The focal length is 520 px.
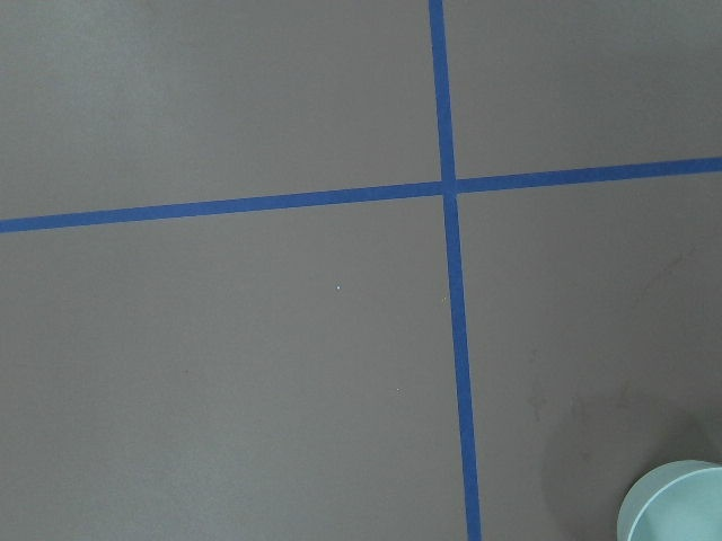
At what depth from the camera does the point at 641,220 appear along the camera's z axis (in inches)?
14.41

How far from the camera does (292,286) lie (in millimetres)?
390

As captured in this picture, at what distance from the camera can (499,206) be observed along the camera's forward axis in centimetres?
37.5

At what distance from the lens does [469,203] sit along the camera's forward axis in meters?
0.38

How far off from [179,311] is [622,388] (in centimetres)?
32.8

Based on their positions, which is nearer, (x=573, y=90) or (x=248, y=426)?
(x=573, y=90)

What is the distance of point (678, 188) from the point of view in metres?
0.36

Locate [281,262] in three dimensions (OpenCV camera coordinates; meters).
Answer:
(-0.059, -0.008, 0.390)

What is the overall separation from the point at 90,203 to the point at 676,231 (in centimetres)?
43.1

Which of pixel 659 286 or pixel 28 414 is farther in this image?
pixel 28 414

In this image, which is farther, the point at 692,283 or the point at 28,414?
the point at 28,414

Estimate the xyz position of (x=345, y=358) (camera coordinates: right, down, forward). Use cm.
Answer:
(-1.1, 6.4, 38.7)

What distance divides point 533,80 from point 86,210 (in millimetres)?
347

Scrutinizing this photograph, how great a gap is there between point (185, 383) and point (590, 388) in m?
0.30

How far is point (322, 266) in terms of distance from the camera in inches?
15.26

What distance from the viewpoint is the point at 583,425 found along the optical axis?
372 mm

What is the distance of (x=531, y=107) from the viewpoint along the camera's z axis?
37.2cm

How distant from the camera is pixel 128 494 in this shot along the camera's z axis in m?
0.41

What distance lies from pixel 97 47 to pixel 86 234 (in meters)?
0.14

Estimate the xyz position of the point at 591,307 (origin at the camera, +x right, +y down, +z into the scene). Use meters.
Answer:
(0.163, 0.024, 0.370)

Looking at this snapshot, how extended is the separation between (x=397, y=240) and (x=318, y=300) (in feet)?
0.24
